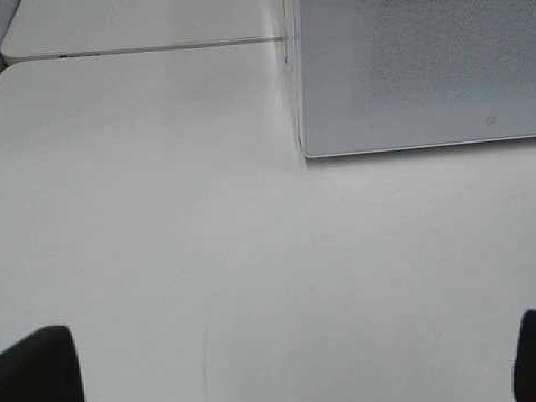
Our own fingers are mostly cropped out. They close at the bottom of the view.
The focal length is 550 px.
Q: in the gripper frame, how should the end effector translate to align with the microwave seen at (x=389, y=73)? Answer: Right: 81 mm; up: 41 mm.
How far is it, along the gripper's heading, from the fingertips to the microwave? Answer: 385 mm.
